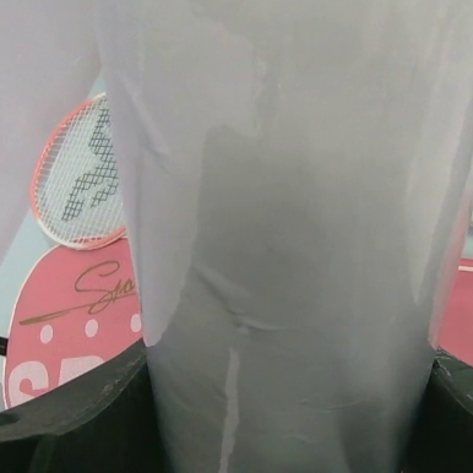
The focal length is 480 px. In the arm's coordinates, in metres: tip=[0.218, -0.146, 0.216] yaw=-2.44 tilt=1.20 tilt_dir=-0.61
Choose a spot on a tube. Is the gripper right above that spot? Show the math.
Tube: pixel (302, 114)
Going straight down, the gripper lands at: (450, 356)
Error right in the picture ≈ 0.056 m, after correcting for the viewing angle (in raw pixels, the point is left of the landing spot)
Error up in the picture ≈ 0.015 m
Picture right, in the arm's axes = (cos(yaw), sin(yaw)) = (cos(-2.44), sin(-2.44)) = (-0.764, -0.645)
Picture up, in the arm's axes = (-sin(yaw), cos(yaw)) = (0.645, -0.764)
Move = error right × picture right + error up × picture up = 0.056 × (-0.764, -0.645) + 0.015 × (0.645, -0.764) = (-0.033, -0.048) m
New position = tip + move = (0.218, -0.146) + (-0.033, -0.048) = (0.185, -0.194) m
Length of the move = √((-0.033)² + (-0.048)²) = 0.058 m
Lined up (within 0.02 m)? 0.058 ≥ 0.02, so no
